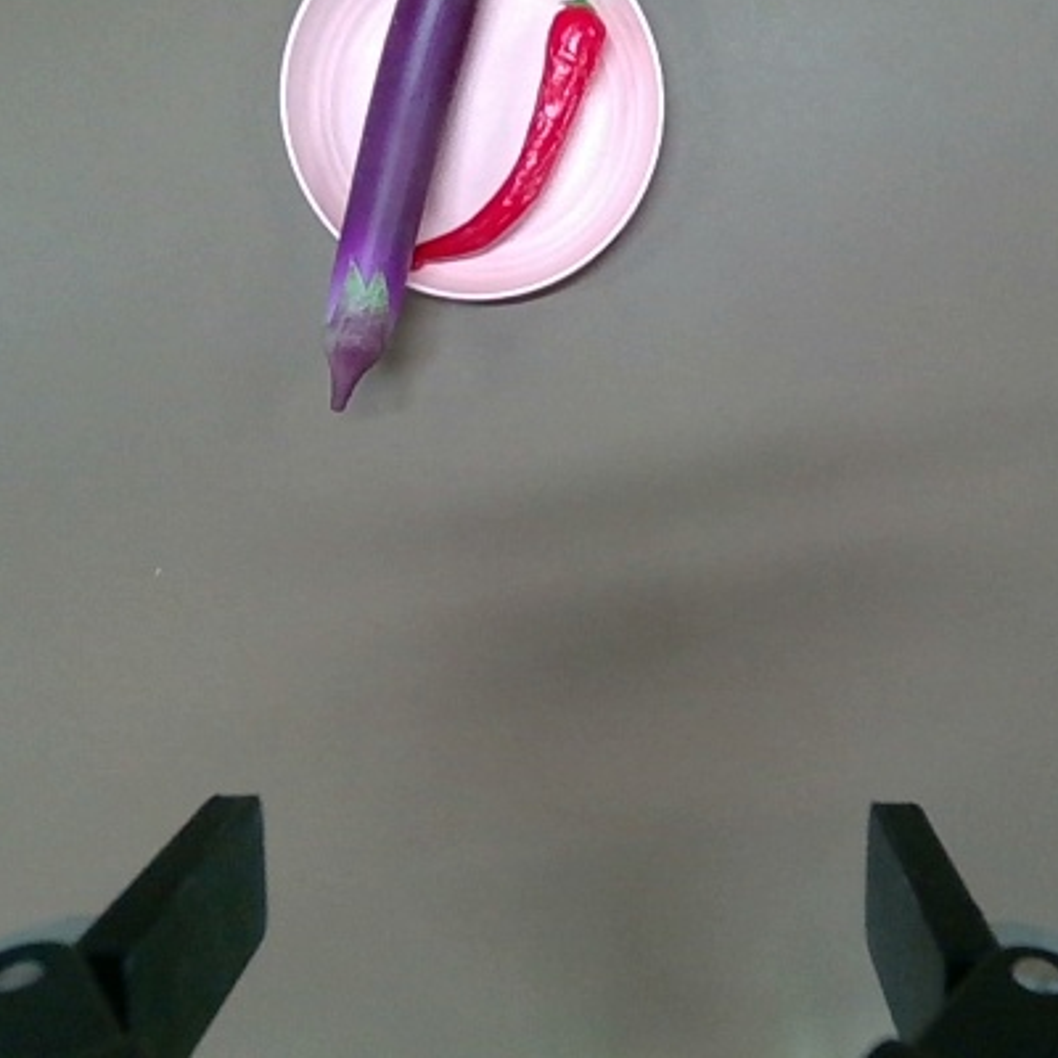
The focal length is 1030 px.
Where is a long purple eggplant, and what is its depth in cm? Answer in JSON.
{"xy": [435, 6], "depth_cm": 49.2}
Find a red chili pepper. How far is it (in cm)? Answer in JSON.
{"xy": [577, 27], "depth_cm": 51.4}
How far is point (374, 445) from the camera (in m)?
0.578
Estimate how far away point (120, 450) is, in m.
0.580
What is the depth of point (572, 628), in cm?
59.4
